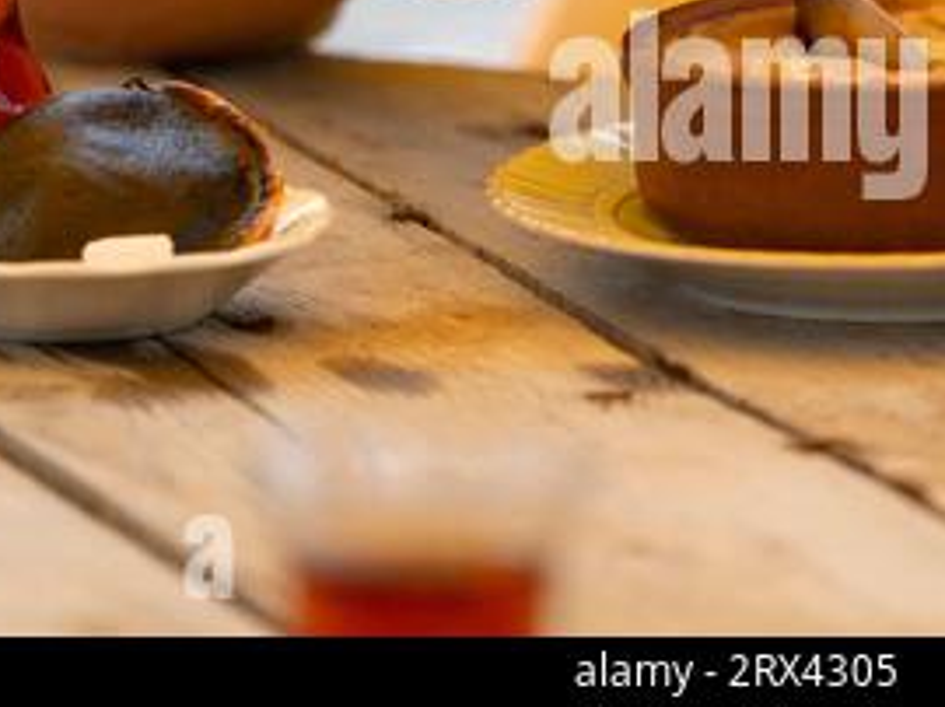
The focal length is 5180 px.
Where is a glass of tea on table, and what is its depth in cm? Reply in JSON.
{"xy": [418, 537], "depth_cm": 90.3}
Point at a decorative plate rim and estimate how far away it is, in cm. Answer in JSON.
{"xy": [894, 264], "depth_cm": 107.1}
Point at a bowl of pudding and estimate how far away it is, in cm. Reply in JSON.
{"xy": [922, 120], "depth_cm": 107.3}
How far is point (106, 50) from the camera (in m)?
1.408
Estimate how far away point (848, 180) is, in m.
1.081
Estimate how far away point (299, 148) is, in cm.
127.6
